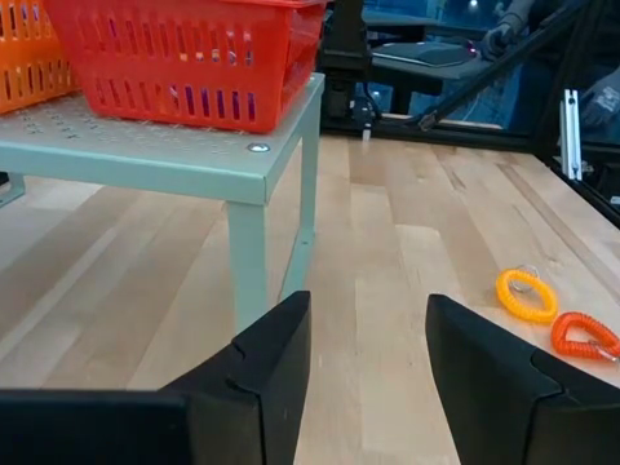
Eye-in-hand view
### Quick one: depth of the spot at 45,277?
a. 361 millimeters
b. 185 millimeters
a

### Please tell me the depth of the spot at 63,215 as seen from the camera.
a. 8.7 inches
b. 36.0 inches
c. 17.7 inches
c

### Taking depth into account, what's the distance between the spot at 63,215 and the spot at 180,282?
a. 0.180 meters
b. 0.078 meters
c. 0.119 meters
a

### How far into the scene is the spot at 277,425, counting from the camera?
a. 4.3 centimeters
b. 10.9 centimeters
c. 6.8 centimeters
c

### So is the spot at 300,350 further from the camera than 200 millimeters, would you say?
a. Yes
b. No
b

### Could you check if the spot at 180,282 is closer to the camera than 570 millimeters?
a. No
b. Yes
b

